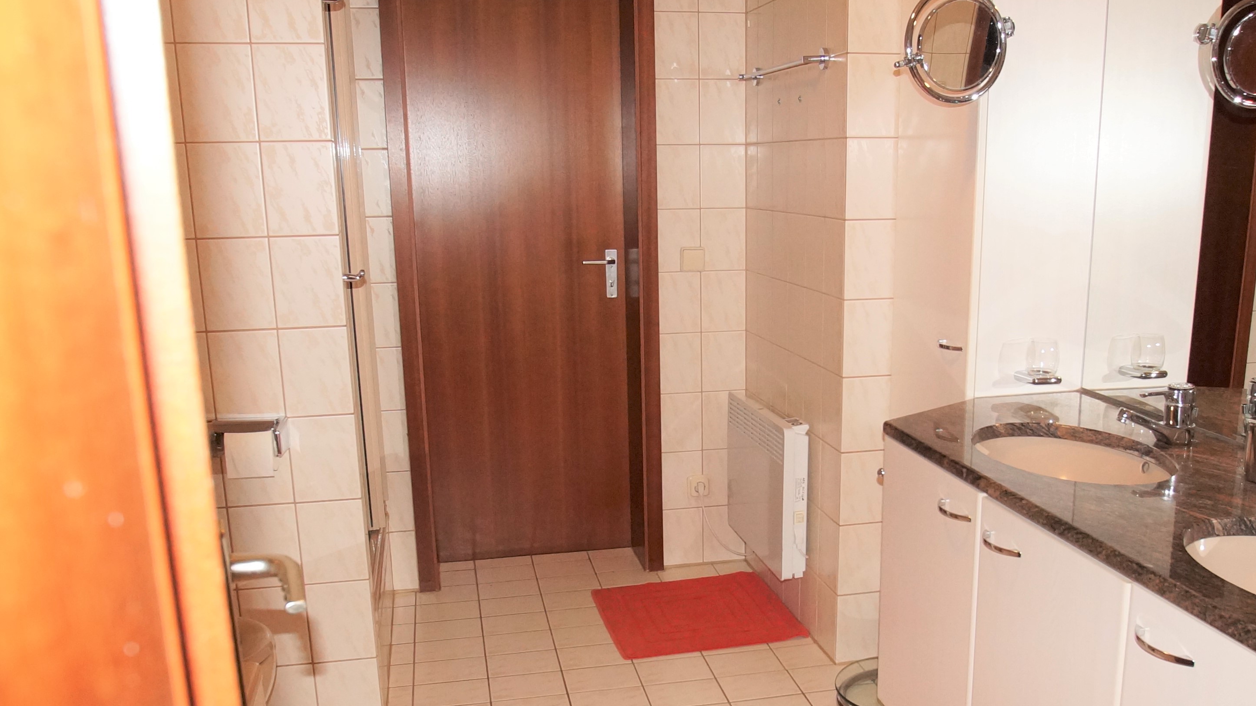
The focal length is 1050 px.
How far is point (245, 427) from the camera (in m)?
2.341
